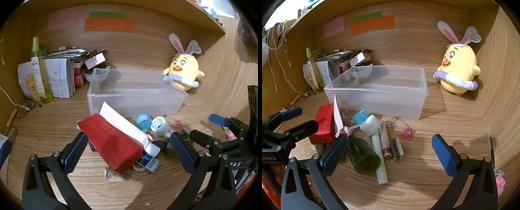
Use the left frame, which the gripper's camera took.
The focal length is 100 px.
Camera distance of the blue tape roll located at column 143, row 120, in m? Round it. Close to 0.22 metres.
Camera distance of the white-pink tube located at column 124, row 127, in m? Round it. Close to 0.18 metres.
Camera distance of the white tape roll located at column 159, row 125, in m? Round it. Close to 0.20 metres.
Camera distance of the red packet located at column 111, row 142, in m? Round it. Close to 0.15 metres.
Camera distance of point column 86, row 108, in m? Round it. Close to 0.26 metres.
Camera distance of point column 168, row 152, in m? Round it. Close to 0.16 metres.
